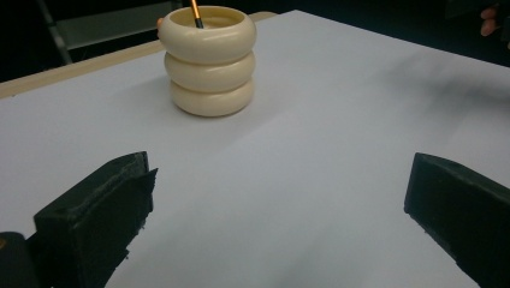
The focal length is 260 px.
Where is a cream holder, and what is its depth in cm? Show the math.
Position in the image: (209, 57)
Edge pixels: (165, 61), (254, 61)
Size in pixels = 254 - 165 = 89 px
True size ≈ 9.5 cm
Distance = focal length · true size / size in pixels = 260 · 9.5 / 89 = 27.8 cm
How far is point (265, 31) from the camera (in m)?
0.529
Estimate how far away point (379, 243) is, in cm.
20.3
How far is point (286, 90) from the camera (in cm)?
36.4
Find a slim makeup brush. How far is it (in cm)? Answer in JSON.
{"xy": [199, 23], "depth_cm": 27.2}
